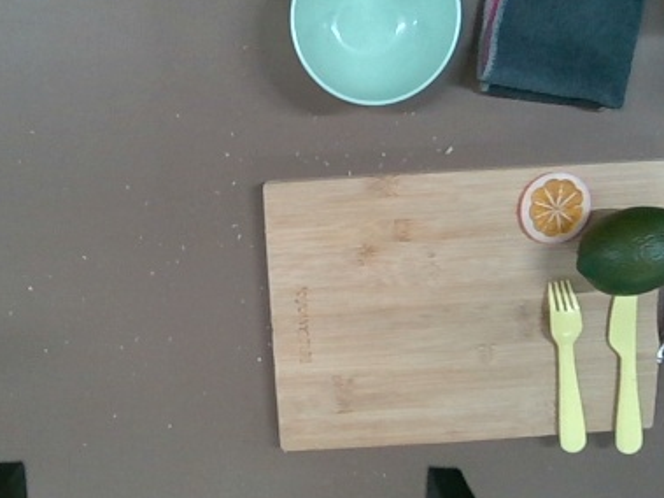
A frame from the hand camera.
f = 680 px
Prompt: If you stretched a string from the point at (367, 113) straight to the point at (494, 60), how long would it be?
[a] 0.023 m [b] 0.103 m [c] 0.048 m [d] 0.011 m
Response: [b] 0.103 m

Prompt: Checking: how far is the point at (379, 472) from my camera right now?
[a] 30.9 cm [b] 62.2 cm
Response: [b] 62.2 cm

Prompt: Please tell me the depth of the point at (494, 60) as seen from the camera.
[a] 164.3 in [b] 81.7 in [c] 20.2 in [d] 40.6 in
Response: [c] 20.2 in

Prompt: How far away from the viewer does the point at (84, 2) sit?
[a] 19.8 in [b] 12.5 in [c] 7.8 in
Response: [a] 19.8 in

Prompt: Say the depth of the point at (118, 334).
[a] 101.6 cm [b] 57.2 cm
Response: [b] 57.2 cm

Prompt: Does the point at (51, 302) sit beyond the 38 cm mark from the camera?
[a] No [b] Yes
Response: [b] Yes

